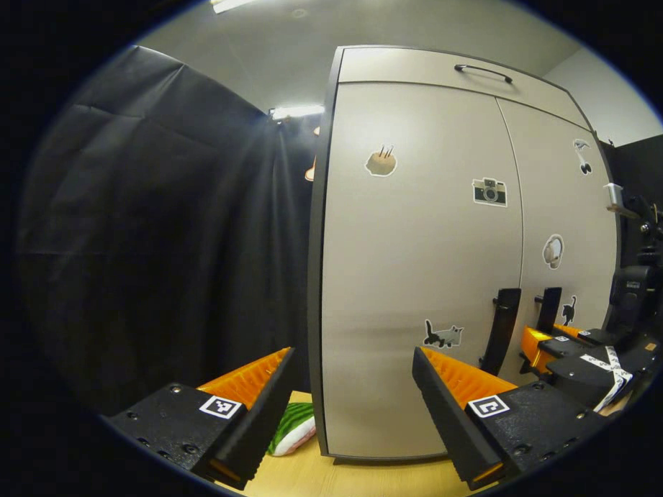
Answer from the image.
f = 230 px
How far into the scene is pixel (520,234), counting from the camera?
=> Looks like 20.7 cm.
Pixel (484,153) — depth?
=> Roughly 21.8 cm from the viewpoint.
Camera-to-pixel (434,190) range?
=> About 23.7 cm from the camera.
